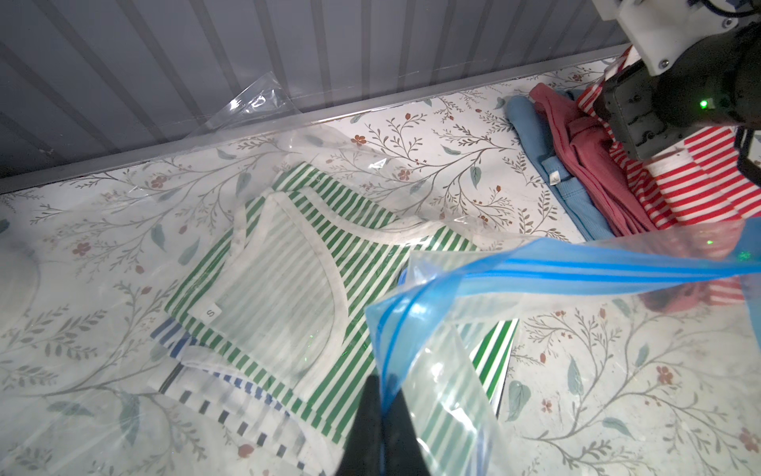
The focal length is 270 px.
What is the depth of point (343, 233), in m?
0.28
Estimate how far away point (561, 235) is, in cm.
30.2
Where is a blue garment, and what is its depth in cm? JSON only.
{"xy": [532, 127], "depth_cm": 34.5}
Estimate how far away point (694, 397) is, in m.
0.24
